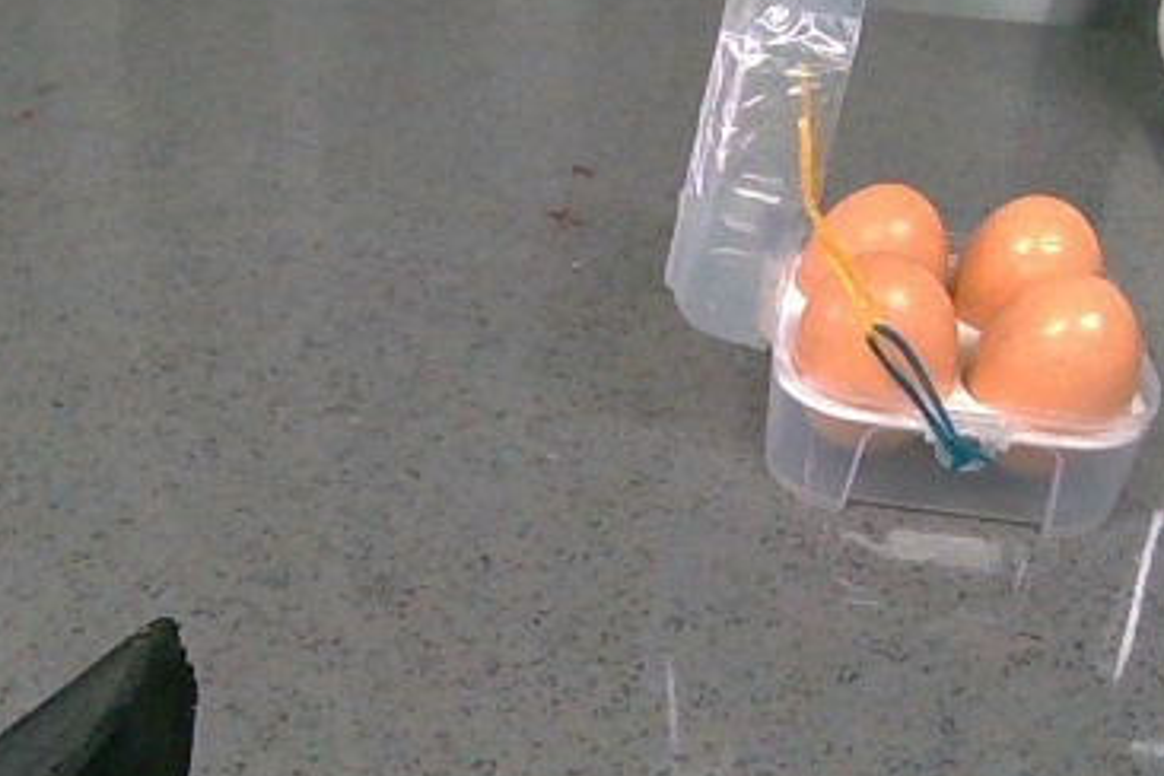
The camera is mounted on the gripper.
**Edge to edge, how wide is the egg at column 1060, row 351 (cm)?**
I'd say 4.0 centimetres.

**Estimate how far from the lens the egg at column 1060, row 351 is. Give it in cm.**
Estimated at 31.3 centimetres.

